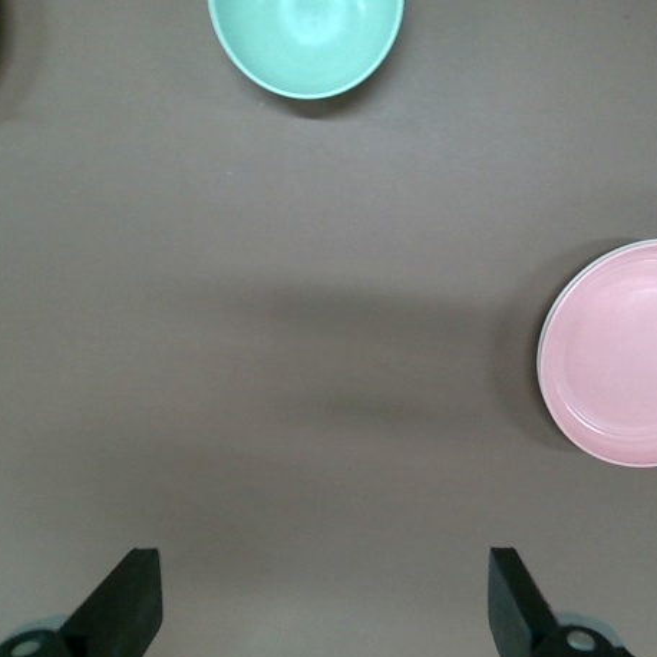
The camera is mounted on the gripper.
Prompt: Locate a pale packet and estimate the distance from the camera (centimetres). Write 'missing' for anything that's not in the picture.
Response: missing

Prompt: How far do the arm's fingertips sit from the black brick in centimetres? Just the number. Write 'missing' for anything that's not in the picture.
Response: missing

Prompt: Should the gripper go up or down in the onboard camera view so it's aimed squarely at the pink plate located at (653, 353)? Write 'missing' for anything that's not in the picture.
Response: up

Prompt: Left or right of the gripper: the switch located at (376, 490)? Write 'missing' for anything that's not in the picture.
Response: missing

